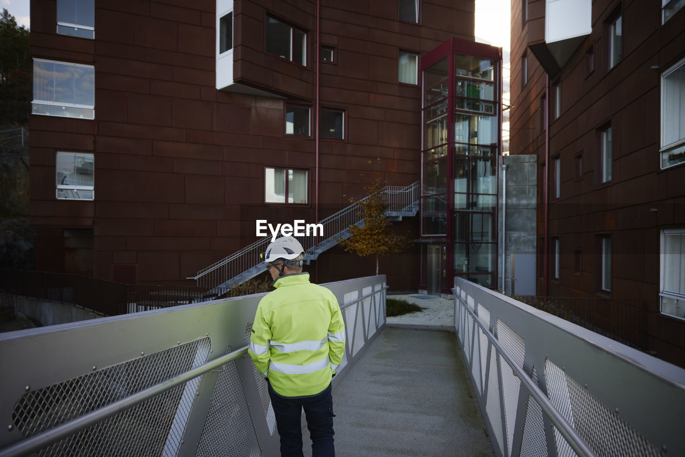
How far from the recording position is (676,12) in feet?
34.8

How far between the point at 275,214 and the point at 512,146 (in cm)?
1572

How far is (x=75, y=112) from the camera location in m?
19.0

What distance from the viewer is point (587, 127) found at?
16422 mm

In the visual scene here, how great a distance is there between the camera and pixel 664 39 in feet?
36.4

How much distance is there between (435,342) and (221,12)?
16054 mm

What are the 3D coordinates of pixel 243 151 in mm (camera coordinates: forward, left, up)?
(20828, 4225, 3269)

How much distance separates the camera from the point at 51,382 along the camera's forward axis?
2.12 meters

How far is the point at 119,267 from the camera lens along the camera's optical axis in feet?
63.0

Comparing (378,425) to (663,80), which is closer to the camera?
(378,425)

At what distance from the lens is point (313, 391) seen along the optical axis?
146 inches

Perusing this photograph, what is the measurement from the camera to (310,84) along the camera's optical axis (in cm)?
2214

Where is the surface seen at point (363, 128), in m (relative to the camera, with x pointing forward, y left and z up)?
(23.34, -0.98, 4.79)

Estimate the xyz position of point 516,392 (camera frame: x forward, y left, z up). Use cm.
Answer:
(403, -143, -135)

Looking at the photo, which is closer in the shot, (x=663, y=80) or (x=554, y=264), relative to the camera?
(x=663, y=80)

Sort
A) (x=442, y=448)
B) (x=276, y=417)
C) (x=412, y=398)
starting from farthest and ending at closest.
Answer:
1. (x=412, y=398)
2. (x=442, y=448)
3. (x=276, y=417)

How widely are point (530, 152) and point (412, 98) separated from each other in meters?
6.60

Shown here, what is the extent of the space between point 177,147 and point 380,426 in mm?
16840

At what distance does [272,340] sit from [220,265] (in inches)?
669

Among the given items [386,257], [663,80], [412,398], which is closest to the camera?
[412,398]

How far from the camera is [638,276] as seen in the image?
1250 cm

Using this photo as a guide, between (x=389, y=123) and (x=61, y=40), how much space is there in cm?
1424
